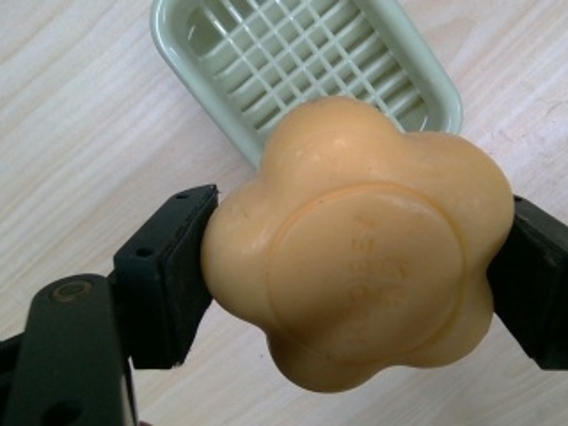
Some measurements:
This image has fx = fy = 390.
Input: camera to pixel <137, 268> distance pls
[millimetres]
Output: around 71 millimetres
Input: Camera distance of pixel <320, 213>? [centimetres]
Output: around 6.9 centimetres
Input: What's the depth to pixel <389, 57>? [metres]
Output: around 0.169 metres
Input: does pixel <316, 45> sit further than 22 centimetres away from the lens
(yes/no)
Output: no
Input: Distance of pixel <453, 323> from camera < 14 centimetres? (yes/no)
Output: yes
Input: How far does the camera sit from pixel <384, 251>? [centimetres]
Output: around 7.1 centimetres
